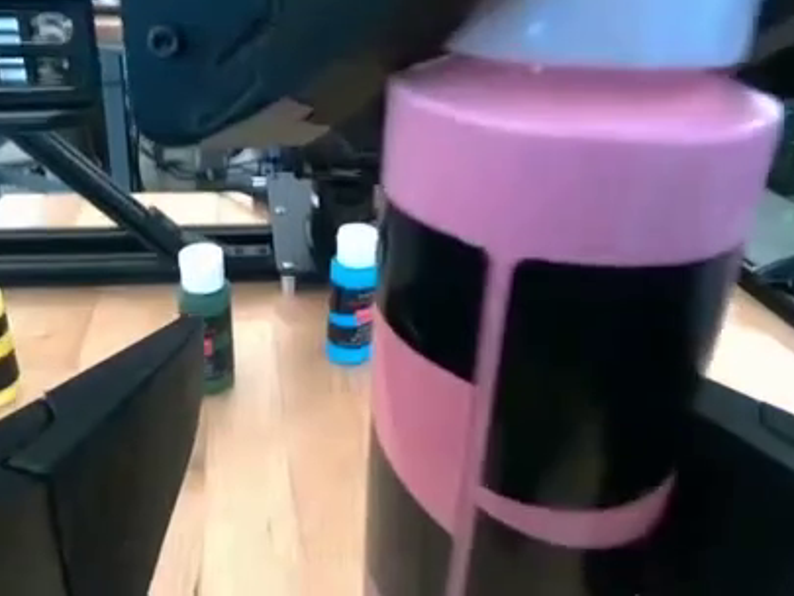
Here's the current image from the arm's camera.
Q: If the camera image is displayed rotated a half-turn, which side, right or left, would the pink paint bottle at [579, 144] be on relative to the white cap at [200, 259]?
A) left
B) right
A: A
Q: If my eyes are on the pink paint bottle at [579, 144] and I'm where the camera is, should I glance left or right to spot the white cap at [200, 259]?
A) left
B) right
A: A
